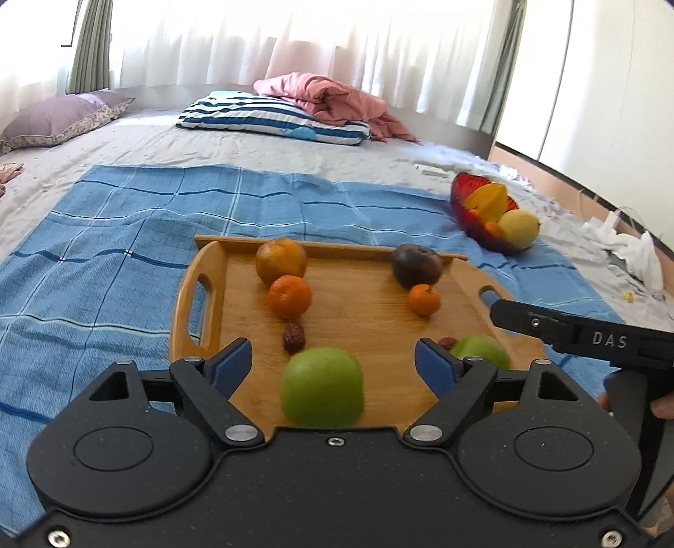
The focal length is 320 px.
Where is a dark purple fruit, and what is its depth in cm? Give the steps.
Position in the image: (417, 265)
Edge pixels: (392, 269), (441, 260)
Span in pixels = sqrt((441 - 392)**2 + (269 - 260)**2) = 50 px
Actual span ~ 6.0 cm
Distance = focal length * actual span / span in pixels = 320 * 6.0 / 50 = 38.4 cm
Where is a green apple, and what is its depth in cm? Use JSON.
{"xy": [321, 381], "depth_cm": 17.7}
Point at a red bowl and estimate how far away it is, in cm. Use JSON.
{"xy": [466, 183], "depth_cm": 61.3}
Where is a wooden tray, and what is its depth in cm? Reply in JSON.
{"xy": [359, 312], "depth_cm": 31.9}
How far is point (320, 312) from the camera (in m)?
0.308
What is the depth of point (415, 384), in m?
0.255
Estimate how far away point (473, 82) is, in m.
1.523
